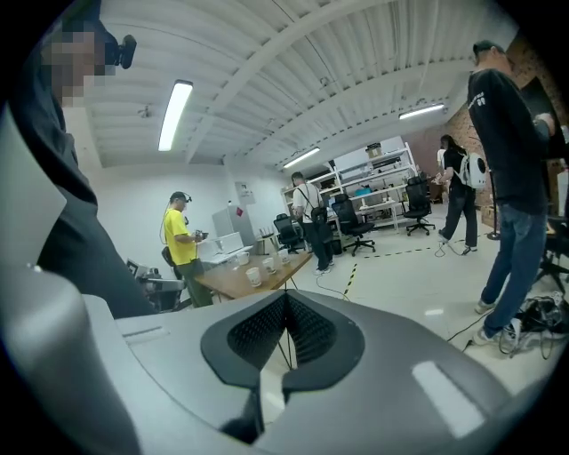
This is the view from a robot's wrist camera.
What is the true 3D distance from pixel (212, 232) to the cups at (254, 276)? Reply in plain English.
Answer: About 2.22 m.
what depth is pixel (212, 232) at
Reply in plain English.
Answer: Depth: 2.48 m.
So how far is pixel (379, 232) from pixel (359, 295)? Reply in plain English.
Answer: Best guess: 2.32 m.
Who is nearer to the camera, pixel (359, 295) or the cups at (254, 276)? Reply in plain English.
Answer: The cups at (254, 276) is the nearer one.
Taking 2.1 m as the threshold, is pixel (369, 209) beyond it from the camera? Return a boolean.
Answer: true
Work out how far pixel (211, 123) is from the camera's viewpoint. Reply in plain English.
Answer: Maybe 1.55 m.
Pixel (232, 275) or pixel (379, 232): which one is farther away from the camera? Reply in plain English.
Answer: pixel (379, 232)
Please give distance of pixel (211, 123) from pixel (206, 116). Reply in plain English.
Answer: 0.15 m or so.
